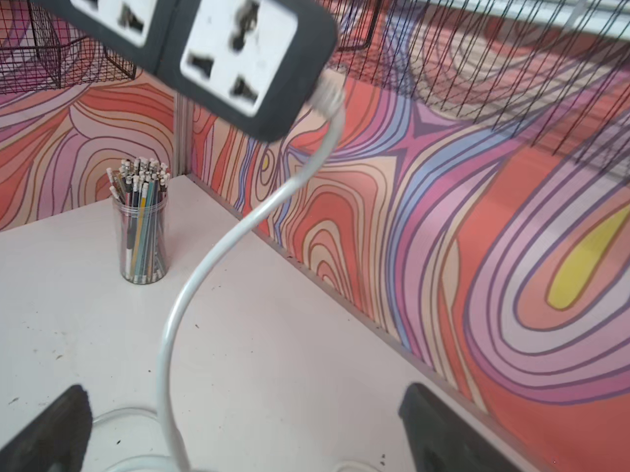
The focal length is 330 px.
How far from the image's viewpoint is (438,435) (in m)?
0.090

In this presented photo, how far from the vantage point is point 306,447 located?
1.410 feet

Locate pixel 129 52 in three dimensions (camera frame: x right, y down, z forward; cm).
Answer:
(-7.1, -6.6, 11.2)

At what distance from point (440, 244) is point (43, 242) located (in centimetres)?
66.6

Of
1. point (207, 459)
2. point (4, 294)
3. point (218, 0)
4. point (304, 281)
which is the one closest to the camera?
point (218, 0)

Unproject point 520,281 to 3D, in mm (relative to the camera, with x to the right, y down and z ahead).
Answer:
(251, 51, 496)

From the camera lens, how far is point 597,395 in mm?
489

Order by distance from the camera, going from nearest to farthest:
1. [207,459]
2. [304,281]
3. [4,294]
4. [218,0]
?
1. [218,0]
2. [207,459]
3. [4,294]
4. [304,281]

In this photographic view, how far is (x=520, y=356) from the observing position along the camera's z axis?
52.6 cm

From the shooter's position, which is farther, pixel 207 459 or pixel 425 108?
pixel 425 108

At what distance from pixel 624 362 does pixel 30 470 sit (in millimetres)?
566

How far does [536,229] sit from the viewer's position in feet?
1.535

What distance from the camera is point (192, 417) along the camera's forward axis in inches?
15.85

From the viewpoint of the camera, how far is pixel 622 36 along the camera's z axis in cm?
33.6

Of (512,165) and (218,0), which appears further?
(512,165)

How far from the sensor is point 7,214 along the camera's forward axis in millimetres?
539

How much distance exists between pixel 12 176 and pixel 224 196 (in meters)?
0.439

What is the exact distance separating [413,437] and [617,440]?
530 millimetres

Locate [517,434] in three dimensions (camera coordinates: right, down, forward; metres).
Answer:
(0.273, 0.258, 0.559)

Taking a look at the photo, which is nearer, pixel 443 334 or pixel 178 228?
pixel 443 334

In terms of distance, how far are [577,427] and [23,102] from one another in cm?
94.5

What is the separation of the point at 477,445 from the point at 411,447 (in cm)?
2.6

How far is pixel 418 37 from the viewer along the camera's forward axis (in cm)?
46.1
